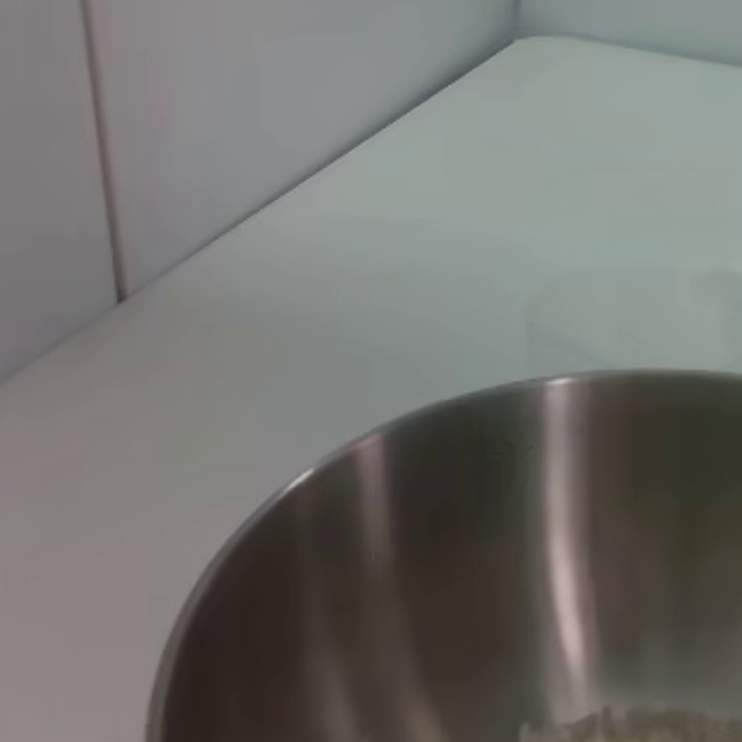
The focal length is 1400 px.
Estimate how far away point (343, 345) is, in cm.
55.3
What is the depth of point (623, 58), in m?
0.861
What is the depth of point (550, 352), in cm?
55.3
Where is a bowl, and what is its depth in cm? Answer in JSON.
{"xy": [540, 554], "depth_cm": 37.9}
